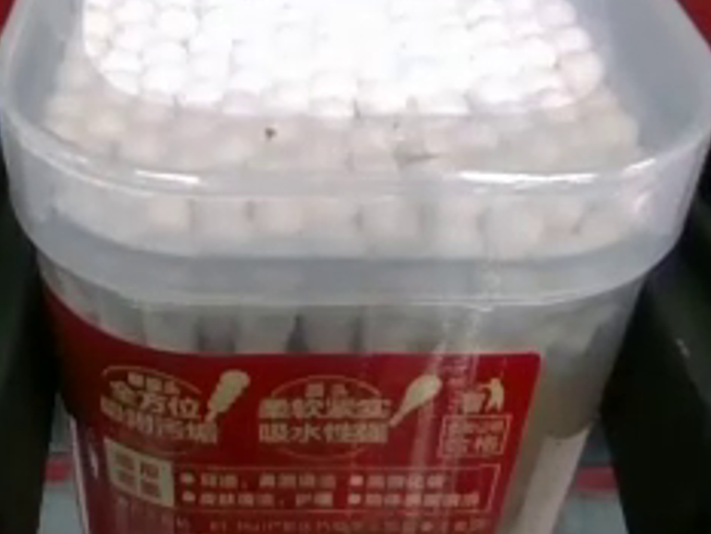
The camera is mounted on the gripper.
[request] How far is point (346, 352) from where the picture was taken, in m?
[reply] about 0.093 meters
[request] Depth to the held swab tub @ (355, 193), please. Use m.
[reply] about 0.083 meters
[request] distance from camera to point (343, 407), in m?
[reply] about 0.097 meters
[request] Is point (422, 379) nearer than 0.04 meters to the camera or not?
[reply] no
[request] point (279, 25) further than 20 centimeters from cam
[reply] no
